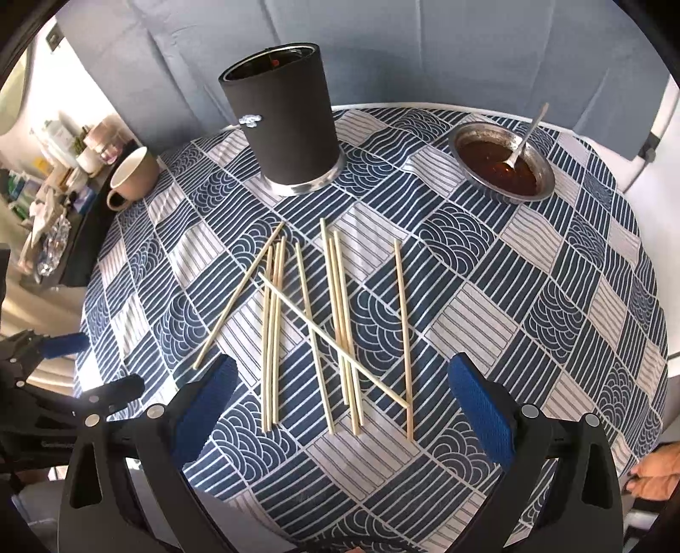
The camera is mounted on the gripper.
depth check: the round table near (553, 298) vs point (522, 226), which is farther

Point (522, 226), I'd say.

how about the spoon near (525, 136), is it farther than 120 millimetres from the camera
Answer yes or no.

Yes.

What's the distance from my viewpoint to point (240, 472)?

Depth: 192 millimetres.

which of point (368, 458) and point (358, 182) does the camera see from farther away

Looks like point (358, 182).

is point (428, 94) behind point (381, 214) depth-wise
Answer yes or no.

Yes.

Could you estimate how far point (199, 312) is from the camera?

About 264 millimetres.

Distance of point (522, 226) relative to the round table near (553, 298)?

About 90 millimetres apart.

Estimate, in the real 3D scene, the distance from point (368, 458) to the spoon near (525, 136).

Roughly 419 millimetres.

